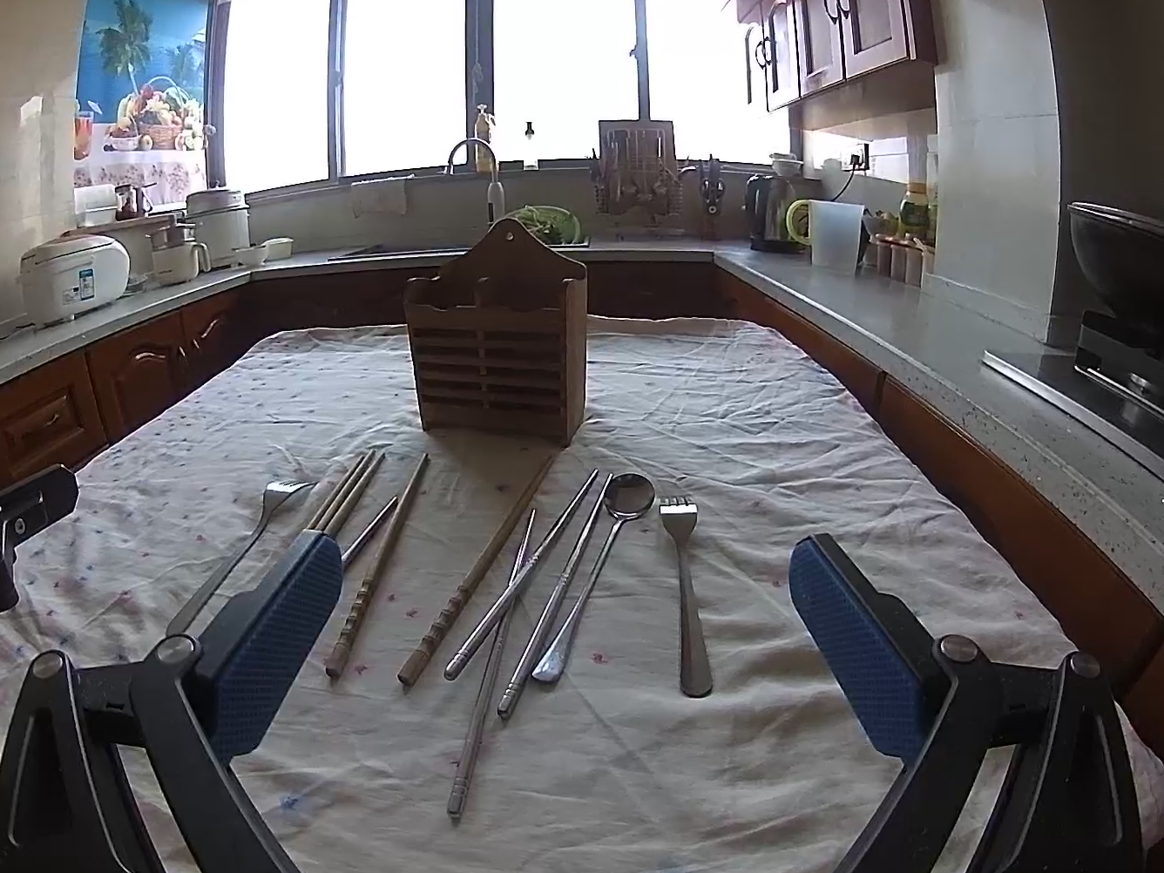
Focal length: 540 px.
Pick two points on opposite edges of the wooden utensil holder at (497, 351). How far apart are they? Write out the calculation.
True size ≈ 19.4 cm
Opposite edges: (492, 432), (498, 220)
Size in pixels = sqrt((498 - 492)^2 + (432 - 220)^2) = 212 px
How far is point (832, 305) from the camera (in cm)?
73.4
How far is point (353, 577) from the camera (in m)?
0.288
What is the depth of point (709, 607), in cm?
25.9
